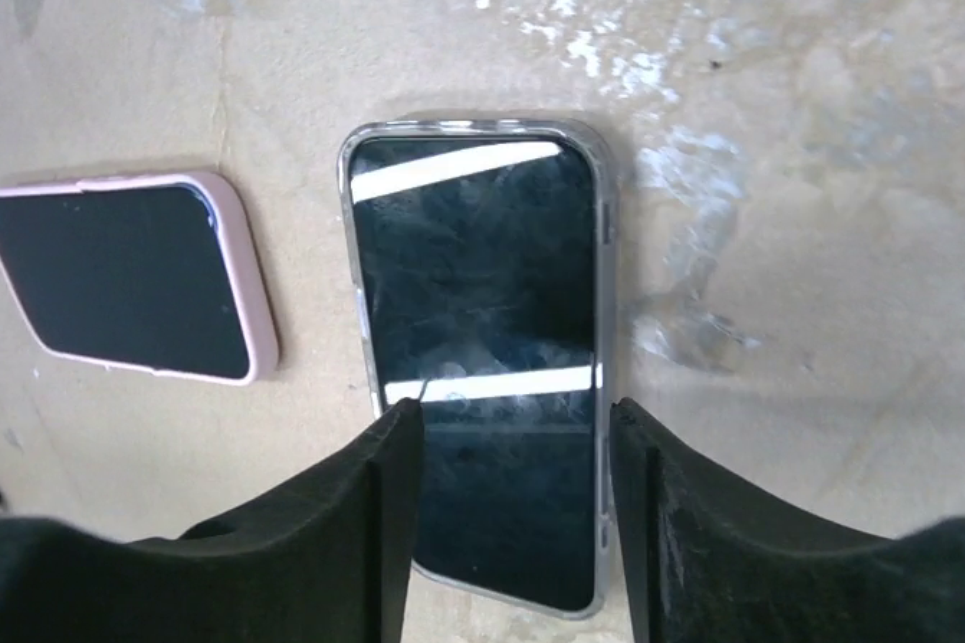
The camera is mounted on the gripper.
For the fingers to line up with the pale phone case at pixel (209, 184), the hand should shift 9.8 cm left.
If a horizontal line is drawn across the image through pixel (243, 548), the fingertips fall above it.
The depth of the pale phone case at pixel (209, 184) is 19.7 cm.
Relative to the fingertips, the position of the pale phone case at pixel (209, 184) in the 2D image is higher.
